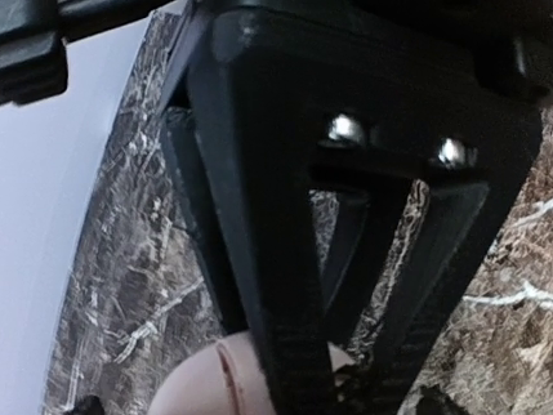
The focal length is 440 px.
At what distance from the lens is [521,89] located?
0.07 m

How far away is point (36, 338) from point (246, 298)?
25.76 inches

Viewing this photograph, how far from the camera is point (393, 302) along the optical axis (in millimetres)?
81

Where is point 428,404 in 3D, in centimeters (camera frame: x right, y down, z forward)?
(3.5, 4.5, 9.0)

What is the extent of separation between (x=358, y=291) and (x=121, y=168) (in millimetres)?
532

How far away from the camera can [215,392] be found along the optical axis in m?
0.07

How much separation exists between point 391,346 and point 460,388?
23.3cm

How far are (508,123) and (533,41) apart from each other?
0.01 meters

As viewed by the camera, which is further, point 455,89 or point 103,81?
point 103,81

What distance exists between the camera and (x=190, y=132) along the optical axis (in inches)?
3.63

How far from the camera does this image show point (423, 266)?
79 mm

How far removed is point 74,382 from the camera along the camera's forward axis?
1.698ft

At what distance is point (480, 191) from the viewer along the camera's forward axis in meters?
0.07

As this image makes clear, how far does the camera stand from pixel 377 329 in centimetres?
31.3

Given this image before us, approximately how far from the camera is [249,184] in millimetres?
59

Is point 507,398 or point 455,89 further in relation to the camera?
point 507,398

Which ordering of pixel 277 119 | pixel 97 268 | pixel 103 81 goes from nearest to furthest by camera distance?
pixel 277 119 → pixel 97 268 → pixel 103 81

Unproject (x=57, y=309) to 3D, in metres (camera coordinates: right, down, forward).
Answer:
(-0.335, 0.161, 0.612)

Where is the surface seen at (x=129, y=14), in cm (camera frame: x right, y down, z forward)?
(-2.8, -3.7, 7.7)

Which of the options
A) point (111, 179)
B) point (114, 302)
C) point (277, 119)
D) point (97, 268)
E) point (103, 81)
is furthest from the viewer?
point (103, 81)

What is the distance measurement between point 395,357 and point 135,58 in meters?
0.68

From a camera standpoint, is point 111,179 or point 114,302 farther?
point 111,179

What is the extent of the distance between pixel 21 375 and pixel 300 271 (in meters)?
0.68
